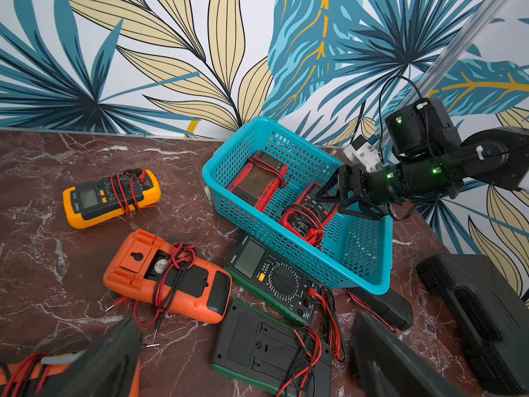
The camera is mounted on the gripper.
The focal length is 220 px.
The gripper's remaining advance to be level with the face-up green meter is 22.9 cm.
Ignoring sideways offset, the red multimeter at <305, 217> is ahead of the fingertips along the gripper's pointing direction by 32.0 cm.
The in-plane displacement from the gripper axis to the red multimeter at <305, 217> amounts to 11.8 cm to the right and 14.8 cm down.
